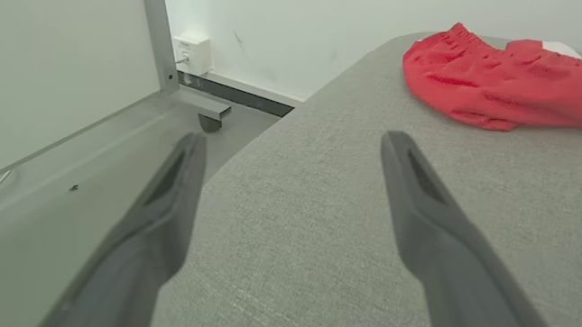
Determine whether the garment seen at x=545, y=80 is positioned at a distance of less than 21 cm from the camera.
No
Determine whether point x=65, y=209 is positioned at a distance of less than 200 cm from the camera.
Yes
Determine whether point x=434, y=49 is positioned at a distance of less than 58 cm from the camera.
Yes
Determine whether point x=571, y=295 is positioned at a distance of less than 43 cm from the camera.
Yes
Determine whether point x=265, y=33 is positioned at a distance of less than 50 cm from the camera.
No
